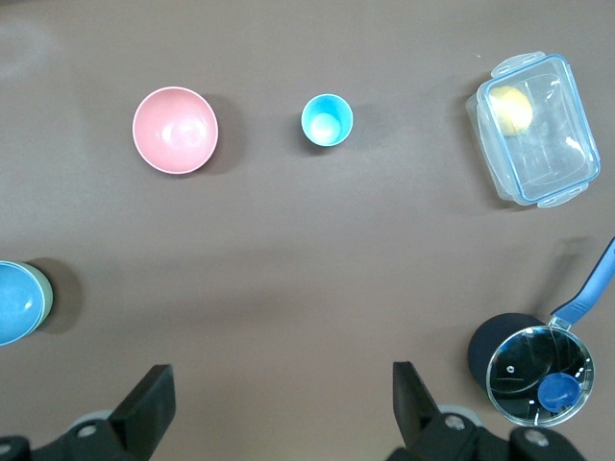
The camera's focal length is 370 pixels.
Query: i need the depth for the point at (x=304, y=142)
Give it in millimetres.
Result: around 631 mm
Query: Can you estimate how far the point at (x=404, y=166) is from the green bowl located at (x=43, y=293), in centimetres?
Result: around 63.8 cm
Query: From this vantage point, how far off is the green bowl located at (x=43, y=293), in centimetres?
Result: around 60.9 cm
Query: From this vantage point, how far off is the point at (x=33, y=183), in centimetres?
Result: around 64.0 cm
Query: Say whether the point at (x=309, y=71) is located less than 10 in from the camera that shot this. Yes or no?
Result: no
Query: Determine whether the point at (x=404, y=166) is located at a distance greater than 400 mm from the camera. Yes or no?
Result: yes
